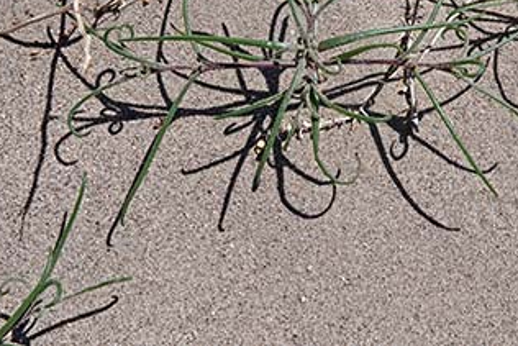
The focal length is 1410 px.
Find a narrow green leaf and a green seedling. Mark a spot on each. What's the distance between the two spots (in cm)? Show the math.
Narrow green leaf: at (209, 40), depth ≈ 90.0 cm
Green seedling: at (305, 66), depth ≈ 95.4 cm
Offset in the image plane ≈ 6.2 cm
Depth offset = 95.4 − 90.0 = 5.4 cm
Total distance = √(offset in the image plane² + depth offset²) = √(6.2² + 5.4²) = 8.2 cm
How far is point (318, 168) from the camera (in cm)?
96.3
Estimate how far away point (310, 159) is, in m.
0.965
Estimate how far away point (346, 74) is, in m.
0.991
